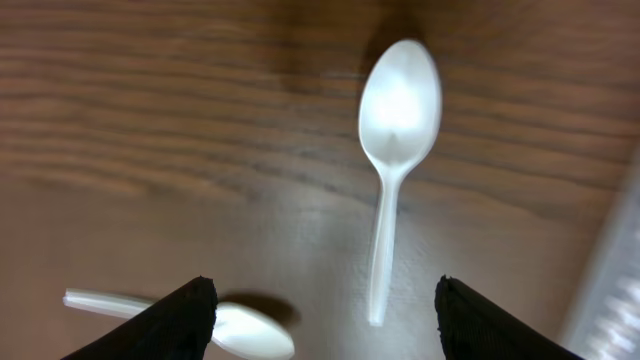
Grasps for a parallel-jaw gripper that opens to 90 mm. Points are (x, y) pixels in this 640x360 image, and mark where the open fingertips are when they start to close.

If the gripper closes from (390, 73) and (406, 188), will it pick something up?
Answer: No

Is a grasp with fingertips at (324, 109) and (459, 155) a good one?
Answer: Yes

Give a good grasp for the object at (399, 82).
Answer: [[340, 143], [460, 124]]

